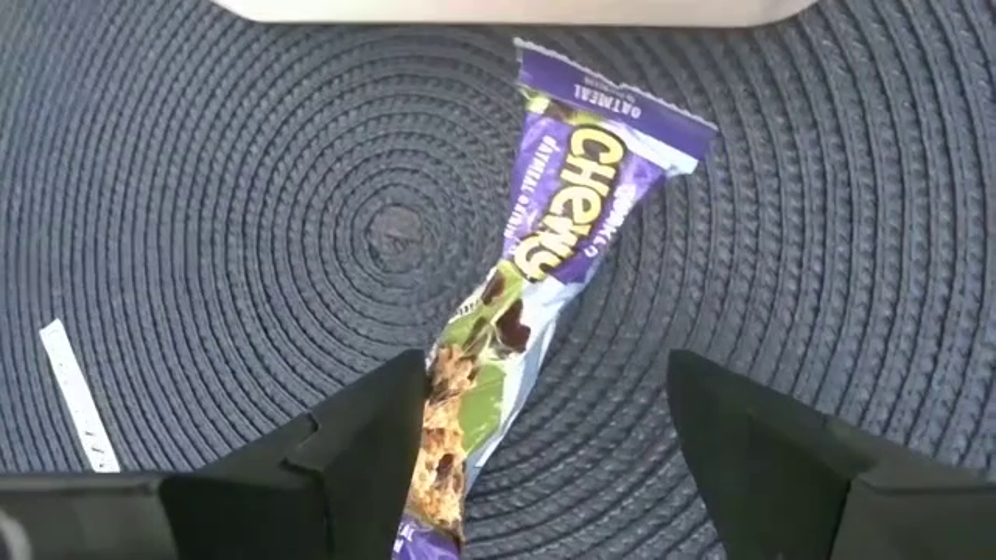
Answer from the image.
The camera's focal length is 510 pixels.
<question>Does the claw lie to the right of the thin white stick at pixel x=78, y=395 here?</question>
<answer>Yes</answer>
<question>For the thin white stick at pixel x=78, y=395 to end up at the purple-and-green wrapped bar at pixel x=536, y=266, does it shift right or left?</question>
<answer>right</answer>
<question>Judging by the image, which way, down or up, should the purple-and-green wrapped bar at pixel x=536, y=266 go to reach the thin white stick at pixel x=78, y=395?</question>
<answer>down</answer>
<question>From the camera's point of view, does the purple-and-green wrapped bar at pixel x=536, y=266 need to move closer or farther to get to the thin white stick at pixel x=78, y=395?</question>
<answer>farther</answer>
